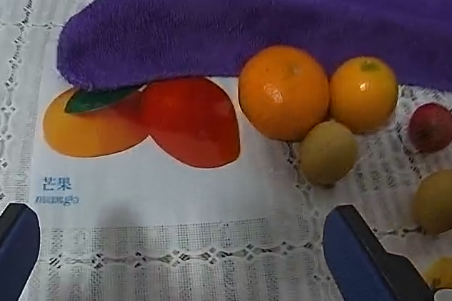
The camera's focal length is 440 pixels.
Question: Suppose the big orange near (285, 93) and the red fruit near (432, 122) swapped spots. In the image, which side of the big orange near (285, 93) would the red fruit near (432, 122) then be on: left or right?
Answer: left

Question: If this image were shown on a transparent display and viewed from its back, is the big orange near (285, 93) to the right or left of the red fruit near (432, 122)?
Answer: right

